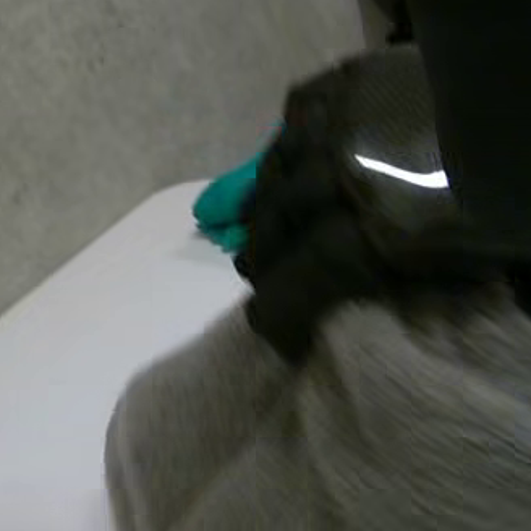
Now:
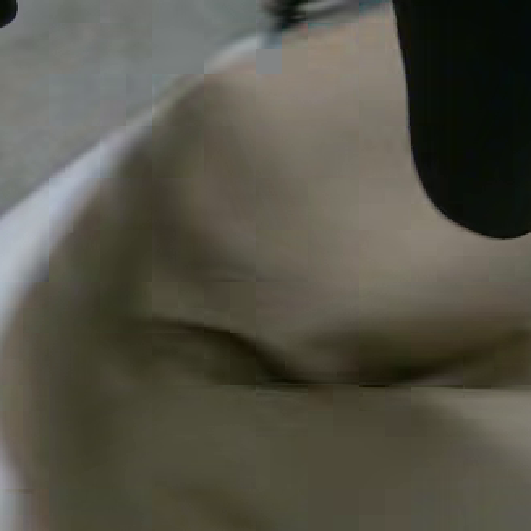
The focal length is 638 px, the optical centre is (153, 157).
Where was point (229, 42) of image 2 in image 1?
[152, 189]
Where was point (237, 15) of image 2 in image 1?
[160, 161]
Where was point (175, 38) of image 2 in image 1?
[100, 185]
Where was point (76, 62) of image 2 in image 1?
out of view
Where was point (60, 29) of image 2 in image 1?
out of view
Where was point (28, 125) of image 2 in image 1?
out of view
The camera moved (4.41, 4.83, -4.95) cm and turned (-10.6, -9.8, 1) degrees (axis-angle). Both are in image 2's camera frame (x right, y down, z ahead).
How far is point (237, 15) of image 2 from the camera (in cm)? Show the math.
In image 1: (160, 161)
Lens distortion: small
With the camera's turn undone = (160, 161) rotated by (10.6, 9.8, -1) degrees = (271, 39)
Disparity in x = 271 − 237 = 34 px
Pixels from centre = 271 − 153 = 118 px
Depth = (focal length × move right − pixels from centre × move ahead) / disparity = (638 × 4.41 − 118 × (-4.95)) / 34 = (2813.58 − (-584.1)) / 34 = 3397.68 / 34 = 99.9 cm
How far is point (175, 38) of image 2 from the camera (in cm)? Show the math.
In image 1: (100, 185)
Lens distortion: small
With the camera's turn undone = (100, 185) rotated by (10.6, 9.8, -1) degrees = (209, 66)
Disparity in x = 209 − 175 = 34 px
Pixels from centre = 209 − 153 = 56 px
Depth = (focal length × move right − pixels from centre × move ahead) / disparity = (638 × 4.41 − 56 × (-4.95)) / 34 = (2813.58 − (-277.2)) / 34 = 3090.78 / 34 = 90.9 cm
